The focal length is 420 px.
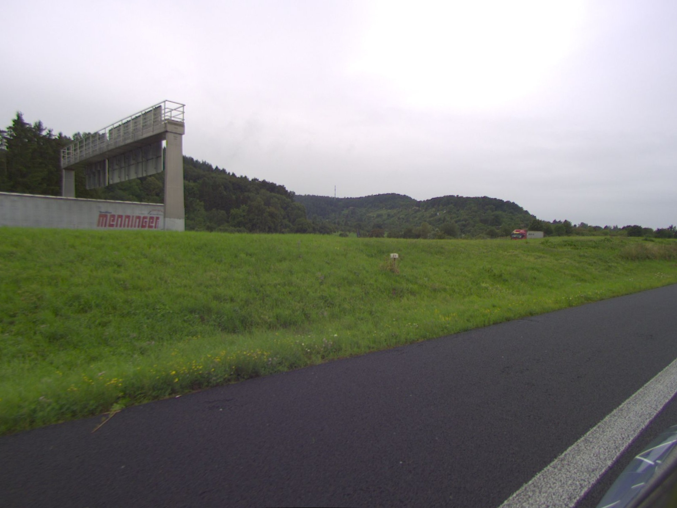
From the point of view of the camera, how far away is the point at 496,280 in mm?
17255

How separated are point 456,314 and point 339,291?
3137mm

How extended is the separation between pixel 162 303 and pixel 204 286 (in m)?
1.57

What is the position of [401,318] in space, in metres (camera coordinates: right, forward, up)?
(1.43, 9.73, -1.43)

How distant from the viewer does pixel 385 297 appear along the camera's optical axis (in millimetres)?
12080

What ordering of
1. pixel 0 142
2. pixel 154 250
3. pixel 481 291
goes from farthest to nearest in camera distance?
pixel 0 142 → pixel 481 291 → pixel 154 250

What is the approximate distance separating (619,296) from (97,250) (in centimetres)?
1633

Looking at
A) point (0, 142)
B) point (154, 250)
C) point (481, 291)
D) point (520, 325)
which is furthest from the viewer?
point (0, 142)

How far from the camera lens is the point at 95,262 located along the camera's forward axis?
384 inches

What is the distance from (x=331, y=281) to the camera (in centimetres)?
1207

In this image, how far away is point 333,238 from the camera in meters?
20.8

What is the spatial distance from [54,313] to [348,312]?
6166mm

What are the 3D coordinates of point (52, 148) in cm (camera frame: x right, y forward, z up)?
(-5025, 7046, 1785)

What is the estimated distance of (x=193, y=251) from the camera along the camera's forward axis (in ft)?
42.0

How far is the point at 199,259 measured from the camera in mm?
11813

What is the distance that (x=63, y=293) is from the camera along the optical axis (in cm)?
782

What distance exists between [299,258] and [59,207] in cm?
2252

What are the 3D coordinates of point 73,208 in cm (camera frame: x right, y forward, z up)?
(-1858, 2828, 309)

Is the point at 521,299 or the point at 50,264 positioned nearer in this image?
the point at 50,264

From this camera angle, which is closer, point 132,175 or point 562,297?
point 562,297

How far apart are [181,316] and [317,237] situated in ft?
38.3

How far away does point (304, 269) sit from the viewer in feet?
43.0

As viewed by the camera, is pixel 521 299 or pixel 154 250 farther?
pixel 521 299
